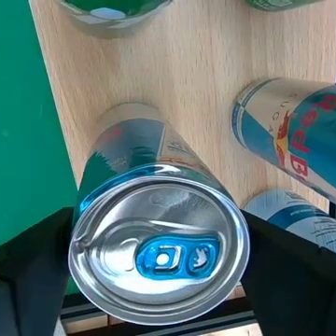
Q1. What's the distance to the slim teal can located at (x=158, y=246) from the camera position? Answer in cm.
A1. About 8.0 cm from the camera.

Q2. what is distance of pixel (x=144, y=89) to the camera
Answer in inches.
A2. Around 7.9 in.

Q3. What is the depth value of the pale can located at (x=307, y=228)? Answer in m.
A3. It's roughly 0.205 m from the lens.

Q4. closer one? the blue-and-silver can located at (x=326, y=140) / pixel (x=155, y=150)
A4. Pixel (x=155, y=150).

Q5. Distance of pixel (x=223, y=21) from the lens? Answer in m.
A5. 0.200 m.

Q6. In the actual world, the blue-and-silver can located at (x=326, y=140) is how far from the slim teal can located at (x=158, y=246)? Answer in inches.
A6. I get 3.7 in.

